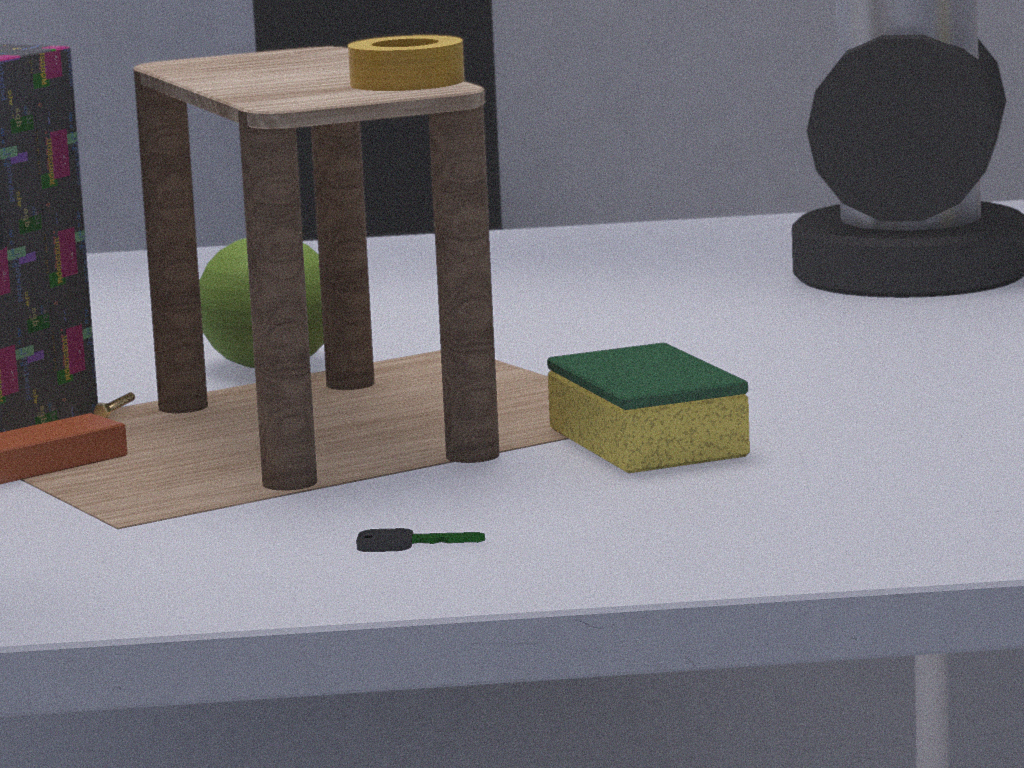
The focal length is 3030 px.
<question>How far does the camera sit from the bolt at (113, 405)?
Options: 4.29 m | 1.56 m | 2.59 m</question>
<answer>1.56 m</answer>
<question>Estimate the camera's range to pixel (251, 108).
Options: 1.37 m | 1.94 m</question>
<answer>1.37 m</answer>
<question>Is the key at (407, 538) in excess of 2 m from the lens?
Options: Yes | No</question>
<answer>No</answer>
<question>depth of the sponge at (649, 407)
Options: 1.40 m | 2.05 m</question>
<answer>1.40 m</answer>
